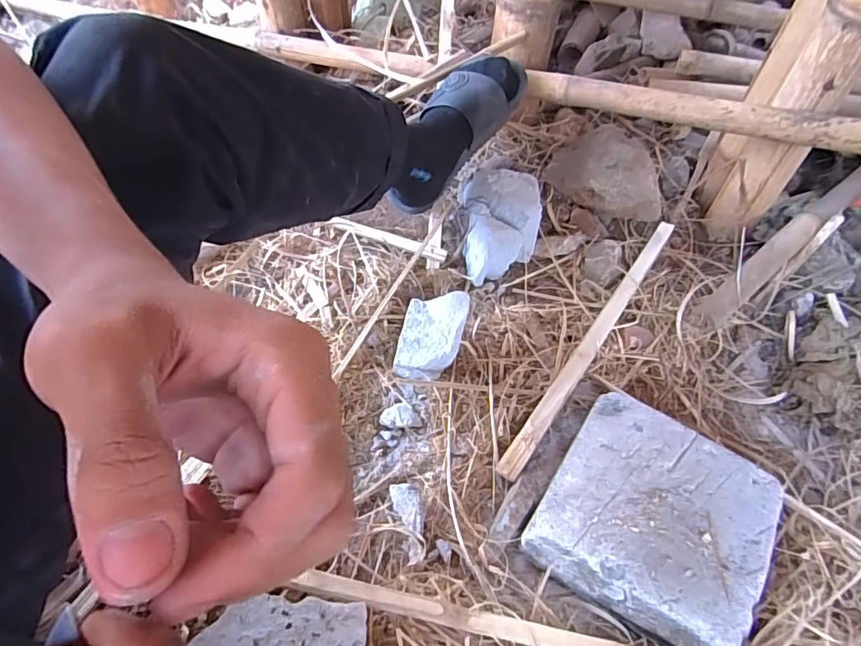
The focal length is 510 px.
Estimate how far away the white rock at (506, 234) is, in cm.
78.7
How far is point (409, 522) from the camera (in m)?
0.534
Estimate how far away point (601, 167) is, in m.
0.799
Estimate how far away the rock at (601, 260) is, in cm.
77.5
